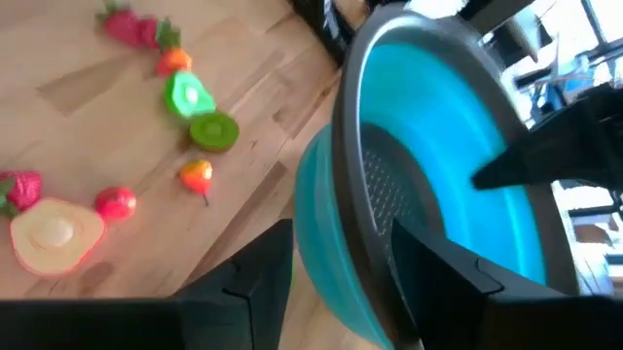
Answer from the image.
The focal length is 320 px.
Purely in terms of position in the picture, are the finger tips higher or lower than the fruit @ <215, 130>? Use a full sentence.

The finger tips are lower in the picture.

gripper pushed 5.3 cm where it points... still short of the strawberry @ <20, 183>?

yes

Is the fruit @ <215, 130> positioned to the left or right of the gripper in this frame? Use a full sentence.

Horizontally, the fruit @ <215, 130> is offset from the gripper to the left.

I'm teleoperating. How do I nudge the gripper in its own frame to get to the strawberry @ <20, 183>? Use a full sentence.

In the gripper's frame, the offset from the fingertips to the strawberry @ <20, 183> is 23.5 cm left, 3.2 cm down and 12.1 cm forward.

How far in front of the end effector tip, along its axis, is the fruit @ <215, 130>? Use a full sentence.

In the pointing direction, the distance still to close between the jaws and the fruit @ <215, 130> is 23.6 cm.

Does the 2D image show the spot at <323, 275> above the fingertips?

No.

